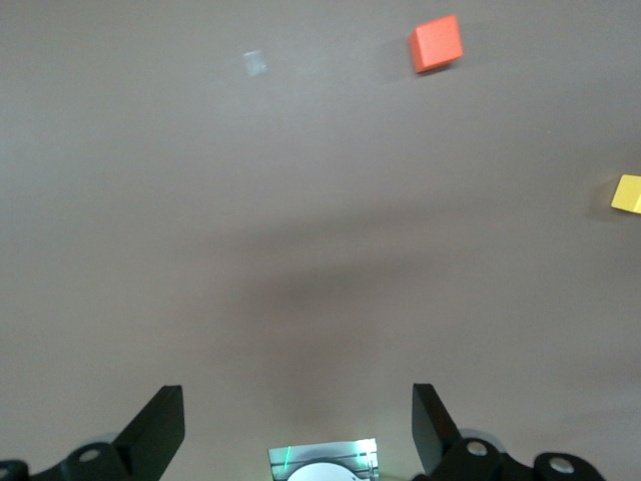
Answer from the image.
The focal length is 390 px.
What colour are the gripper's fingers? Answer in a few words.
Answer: Black
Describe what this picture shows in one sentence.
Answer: Two small blocks, one red-orange and one yellow at the right edge, sit on a plain grey surface, with a robot gripper's two fingers reaching in from the bottom.
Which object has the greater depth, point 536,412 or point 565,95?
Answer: point 536,412
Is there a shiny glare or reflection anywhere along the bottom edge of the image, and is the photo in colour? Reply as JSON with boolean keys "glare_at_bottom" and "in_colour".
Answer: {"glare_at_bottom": true, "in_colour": true}
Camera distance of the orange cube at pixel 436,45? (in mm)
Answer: around 476 millimetres
